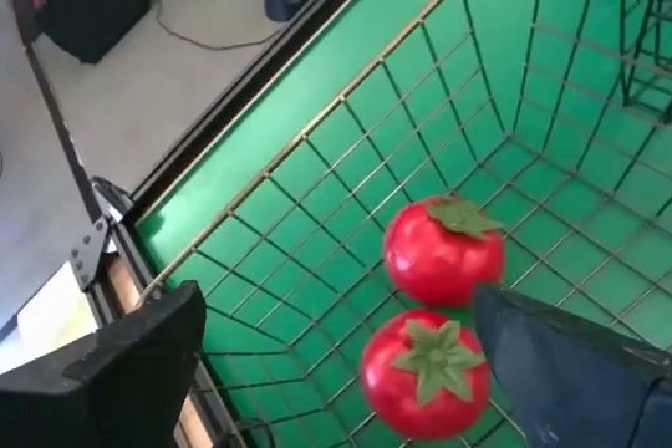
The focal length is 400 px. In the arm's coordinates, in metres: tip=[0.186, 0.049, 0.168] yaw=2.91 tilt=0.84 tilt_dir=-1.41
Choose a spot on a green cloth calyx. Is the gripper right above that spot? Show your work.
Green cloth calyx: pixel (438, 360)
Where the gripper would land: (414, 347)
Gap right in the picture: about 0.011 m
Gap up in the picture: about -0.007 m
Picture right, in the arm's axes = (cos(yaw), sin(yaw)) = (cos(2.91), sin(2.91)) = (-0.973, 0.230)
Picture up, in the arm's axes = (-sin(yaw), cos(yaw)) = (-0.230, -0.973)
Move = gap right * picture right + gap up * picture up = 0.011 * (-0.973, 0.230) + (-0.007) * (-0.230, -0.973) = (-0.009, 0.009) m
Target = tip + move = (0.186, 0.049) + (-0.009, 0.009) = (0.177, 0.058) m
Distance to move = sqrt((-0.009)^2 + 0.009^2) = 0.013 m
Lined up (within 0.02 m)? 0.013 < 0.02, so yes
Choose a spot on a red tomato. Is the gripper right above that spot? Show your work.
Red tomato: pixel (438, 421)
Where the gripper would land: (414, 347)
Gap right in the picture: about 0.007 m
Gap up in the picture: about -0.035 m
Picture right, in the arm's axes = (cos(yaw), sin(yaw)) = (cos(2.91), sin(2.91)) = (-0.973, 0.230)
Picture up, in the arm's axes = (-sin(yaw), cos(yaw)) = (-0.230, -0.973)
Move = gap right * picture right + gap up * picture up = 0.007 * (-0.973, 0.230) + (-0.035) * (-0.230, -0.973) = (0.001, 0.036) m
Target = tip + move = (0.186, 0.049) + (0.001, 0.036) = (0.187, 0.085) m
Distance to move = sqrt(0.001^2 + 0.036^2) = 0.036 m
Lined up (within 0.02 m)? 0.036 >= 0.02, so no
